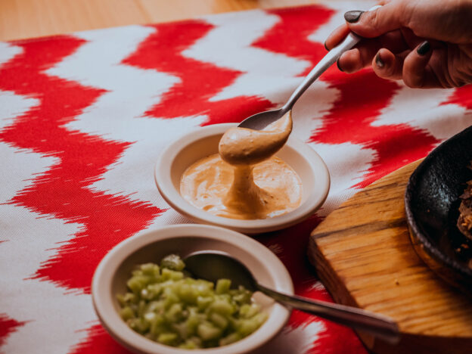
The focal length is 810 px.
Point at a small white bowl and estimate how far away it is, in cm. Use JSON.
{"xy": [185, 246], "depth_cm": 48.0}
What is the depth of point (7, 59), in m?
0.69
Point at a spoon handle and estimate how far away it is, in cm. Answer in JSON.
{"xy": [340, 314], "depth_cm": 43.3}
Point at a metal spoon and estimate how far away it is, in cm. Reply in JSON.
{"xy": [323, 309], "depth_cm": 43.5}
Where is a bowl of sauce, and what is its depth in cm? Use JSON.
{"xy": [243, 177], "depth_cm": 52.0}
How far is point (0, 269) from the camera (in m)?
0.50
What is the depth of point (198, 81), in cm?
69.8
